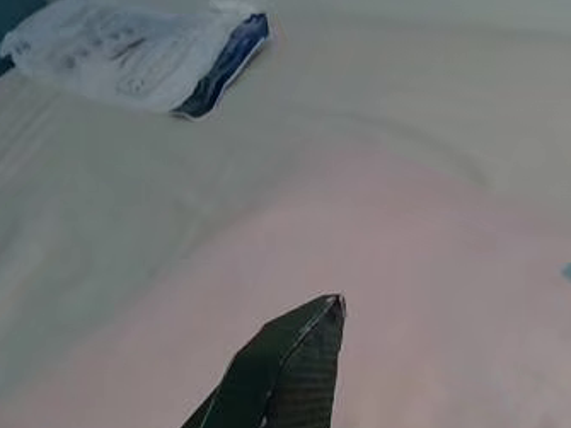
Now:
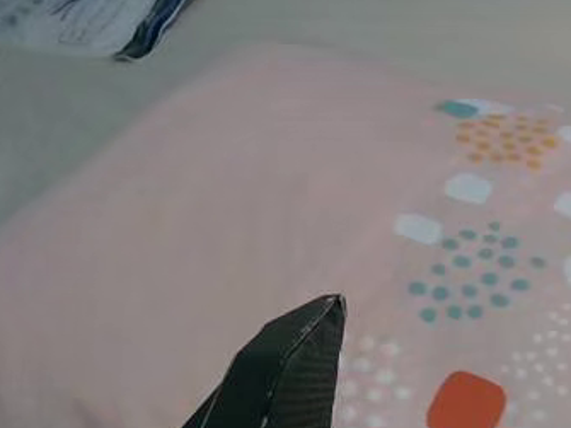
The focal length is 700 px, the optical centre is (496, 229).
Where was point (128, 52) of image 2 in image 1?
[187, 108]
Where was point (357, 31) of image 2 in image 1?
[432, 106]
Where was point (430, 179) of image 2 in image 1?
[567, 390]
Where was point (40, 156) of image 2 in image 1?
[86, 221]
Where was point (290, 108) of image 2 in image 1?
[391, 260]
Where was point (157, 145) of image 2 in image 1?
[234, 293]
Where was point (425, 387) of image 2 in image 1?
out of view
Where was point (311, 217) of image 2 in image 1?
out of view
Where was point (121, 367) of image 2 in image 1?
out of view
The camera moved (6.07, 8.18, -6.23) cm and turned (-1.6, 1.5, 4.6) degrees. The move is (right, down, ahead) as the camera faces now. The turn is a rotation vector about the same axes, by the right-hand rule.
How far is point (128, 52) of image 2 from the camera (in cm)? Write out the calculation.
Match in image 1: (187, 108)
Lens distortion: small
Without the rotation = (187, 108) rotated by (1.6, -1.5, -4.6) degrees = (154, 113)
Disparity in y = 113 − 52 = 61 px
Pixels from centre = 113 − 229 = -116 px
Depth = (focal length × move down − pixels from centre × move ahead) ÷ disparity = (700 × 8.18 − (-116) × (-6.23)) ÷ 61 = (5726 − 722.68) ÷ 61 = 5003.32 ÷ 61 = 82.0 cm
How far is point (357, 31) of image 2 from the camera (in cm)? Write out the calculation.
Match in image 1: (432, 106)
Lens distortion: small
Without the rotation = (432, 106) rotated by (1.6, -1.5, -4.6) degrees = (403, 92)
Disparity in y = 92 − 31 = 61 px
Pixels from centre = 92 − 229 = -137 px
Depth = (focal length × move down − pixels from centre × move ahead) ÷ disparity = (700 × 8.18 − (-137) × (-6.23)) ÷ 61 = (5726 − 853.51) ÷ 61 = 4872.49 ÷ 61 = 79.9 cm
